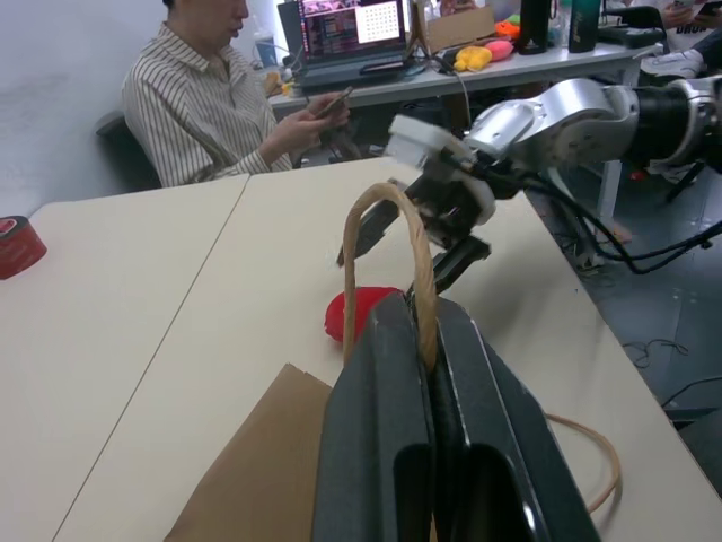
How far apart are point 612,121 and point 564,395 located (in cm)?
21.0

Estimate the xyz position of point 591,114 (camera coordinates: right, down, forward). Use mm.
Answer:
(173, -119, 333)

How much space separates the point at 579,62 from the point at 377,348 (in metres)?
1.21

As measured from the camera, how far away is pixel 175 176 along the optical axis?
34.56 inches

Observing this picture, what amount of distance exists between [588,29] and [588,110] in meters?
0.93

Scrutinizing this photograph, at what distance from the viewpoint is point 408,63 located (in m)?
1.19

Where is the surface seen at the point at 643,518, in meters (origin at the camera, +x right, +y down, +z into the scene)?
(0.160, 0.141, 0.251)

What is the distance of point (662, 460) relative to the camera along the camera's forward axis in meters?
0.28

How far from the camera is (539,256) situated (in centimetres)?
45.5

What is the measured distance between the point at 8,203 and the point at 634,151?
2.997 ft

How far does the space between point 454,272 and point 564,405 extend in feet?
0.41

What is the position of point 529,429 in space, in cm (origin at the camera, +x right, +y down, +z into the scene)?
(2.3, 2.2, 6.1)

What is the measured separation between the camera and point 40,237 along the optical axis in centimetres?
70.7

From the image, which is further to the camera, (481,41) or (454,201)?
(481,41)

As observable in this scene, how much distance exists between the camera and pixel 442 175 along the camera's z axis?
314 millimetres

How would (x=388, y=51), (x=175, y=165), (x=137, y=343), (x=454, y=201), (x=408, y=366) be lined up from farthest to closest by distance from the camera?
(x=388, y=51)
(x=175, y=165)
(x=137, y=343)
(x=454, y=201)
(x=408, y=366)

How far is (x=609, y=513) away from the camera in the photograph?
0.839 ft

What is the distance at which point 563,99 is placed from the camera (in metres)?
0.34

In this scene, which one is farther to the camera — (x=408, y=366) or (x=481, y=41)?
(x=481, y=41)

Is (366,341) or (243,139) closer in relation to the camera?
(366,341)

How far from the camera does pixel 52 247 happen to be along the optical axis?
2.204 feet

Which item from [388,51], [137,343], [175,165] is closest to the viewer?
[137,343]

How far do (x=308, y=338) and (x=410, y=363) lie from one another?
1.176ft
